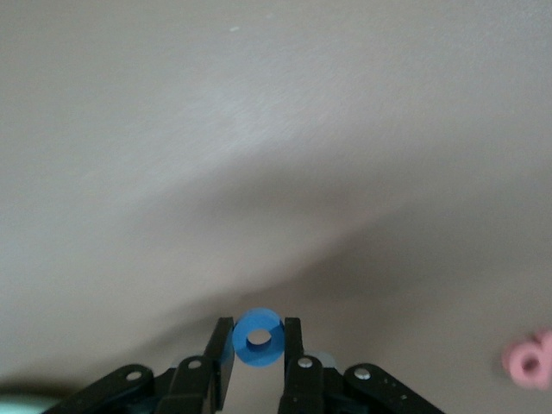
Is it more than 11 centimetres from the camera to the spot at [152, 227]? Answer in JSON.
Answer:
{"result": true}
